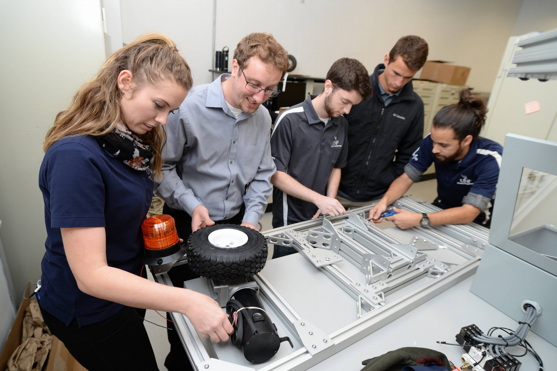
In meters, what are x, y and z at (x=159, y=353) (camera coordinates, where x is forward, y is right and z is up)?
(1.83, -0.74, -1.05)

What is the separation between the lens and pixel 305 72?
12.3 ft

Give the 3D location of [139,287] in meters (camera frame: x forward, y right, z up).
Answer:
(0.69, -0.33, -0.24)

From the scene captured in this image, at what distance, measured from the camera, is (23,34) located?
160 cm

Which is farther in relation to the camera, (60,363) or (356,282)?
(60,363)

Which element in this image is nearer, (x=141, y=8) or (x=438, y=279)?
(x=438, y=279)

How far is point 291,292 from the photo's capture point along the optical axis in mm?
1011

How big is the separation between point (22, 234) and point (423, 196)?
4901 mm

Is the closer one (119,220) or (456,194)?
(119,220)

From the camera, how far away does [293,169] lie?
5.54 feet

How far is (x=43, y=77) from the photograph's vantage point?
1712 millimetres

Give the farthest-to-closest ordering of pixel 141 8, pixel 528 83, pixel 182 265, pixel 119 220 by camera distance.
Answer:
pixel 528 83 → pixel 141 8 → pixel 182 265 → pixel 119 220

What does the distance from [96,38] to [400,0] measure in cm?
412

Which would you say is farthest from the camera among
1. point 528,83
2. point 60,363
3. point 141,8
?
point 528,83

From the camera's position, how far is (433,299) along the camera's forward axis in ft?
3.51

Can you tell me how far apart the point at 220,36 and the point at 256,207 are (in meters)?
2.45

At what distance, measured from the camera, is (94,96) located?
0.75m

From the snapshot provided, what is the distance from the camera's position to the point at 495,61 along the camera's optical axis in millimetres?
6121

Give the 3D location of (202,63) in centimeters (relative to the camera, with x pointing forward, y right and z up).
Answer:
(308, -80, 129)

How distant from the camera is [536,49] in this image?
95 centimetres

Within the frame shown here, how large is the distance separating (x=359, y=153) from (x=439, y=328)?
1270mm

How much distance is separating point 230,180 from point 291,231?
1.15 feet

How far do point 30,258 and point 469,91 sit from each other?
2.91 metres
